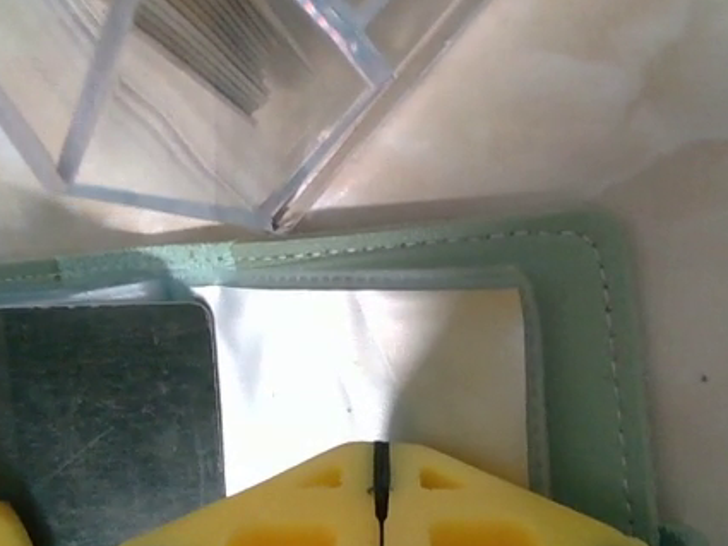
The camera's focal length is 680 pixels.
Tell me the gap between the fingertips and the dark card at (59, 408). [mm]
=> 60 millimeters from the fingertips.
